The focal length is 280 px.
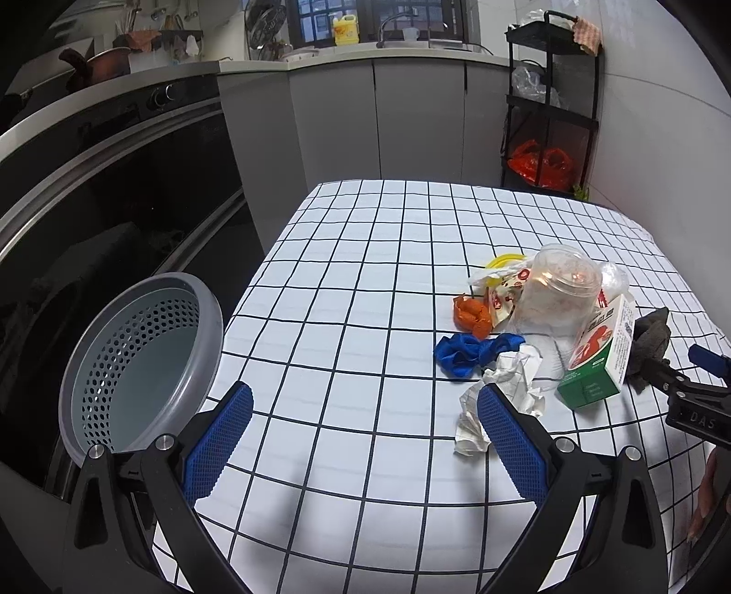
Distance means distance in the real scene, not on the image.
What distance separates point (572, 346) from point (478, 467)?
0.474 ft

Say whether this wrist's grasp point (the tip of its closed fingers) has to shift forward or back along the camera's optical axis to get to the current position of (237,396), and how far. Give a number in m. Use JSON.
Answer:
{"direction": "back", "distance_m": 0.038}

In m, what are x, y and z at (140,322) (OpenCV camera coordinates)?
(-0.331, 0.024, 0.313)

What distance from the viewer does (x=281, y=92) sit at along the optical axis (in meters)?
0.823

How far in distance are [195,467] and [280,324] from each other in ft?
0.658

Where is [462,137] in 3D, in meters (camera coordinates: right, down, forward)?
(0.393, -0.683, 0.941)

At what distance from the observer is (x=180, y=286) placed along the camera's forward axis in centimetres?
29.0

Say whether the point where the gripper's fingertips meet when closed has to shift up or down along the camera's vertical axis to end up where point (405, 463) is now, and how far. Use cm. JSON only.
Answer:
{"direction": "down", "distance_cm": 6.7}

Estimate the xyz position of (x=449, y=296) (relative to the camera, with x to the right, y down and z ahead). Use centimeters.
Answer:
(8.1, -0.9, 26.4)

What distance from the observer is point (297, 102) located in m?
0.923

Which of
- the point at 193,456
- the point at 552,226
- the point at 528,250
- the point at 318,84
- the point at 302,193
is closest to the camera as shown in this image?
the point at 193,456

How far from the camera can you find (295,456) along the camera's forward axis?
0.166 metres

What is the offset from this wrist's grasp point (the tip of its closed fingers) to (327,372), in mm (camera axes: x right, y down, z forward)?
(-29, 18, 84)

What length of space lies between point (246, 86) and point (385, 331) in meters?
0.883

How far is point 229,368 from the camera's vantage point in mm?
219

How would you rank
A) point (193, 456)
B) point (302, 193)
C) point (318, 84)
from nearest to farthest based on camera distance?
1. point (193, 456)
2. point (318, 84)
3. point (302, 193)

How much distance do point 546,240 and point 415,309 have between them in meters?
0.238

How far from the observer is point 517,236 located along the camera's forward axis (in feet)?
1.086

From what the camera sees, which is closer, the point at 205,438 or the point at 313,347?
the point at 205,438

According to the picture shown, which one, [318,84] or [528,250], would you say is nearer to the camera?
[528,250]

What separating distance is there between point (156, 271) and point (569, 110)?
3.969 feet

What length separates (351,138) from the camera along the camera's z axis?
3.366ft

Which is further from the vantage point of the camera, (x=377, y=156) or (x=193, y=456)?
(x=377, y=156)

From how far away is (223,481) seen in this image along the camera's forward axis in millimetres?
150

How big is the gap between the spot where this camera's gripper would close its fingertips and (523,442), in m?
0.079

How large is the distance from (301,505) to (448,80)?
122.9 cm

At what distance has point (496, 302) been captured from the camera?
21.9 cm
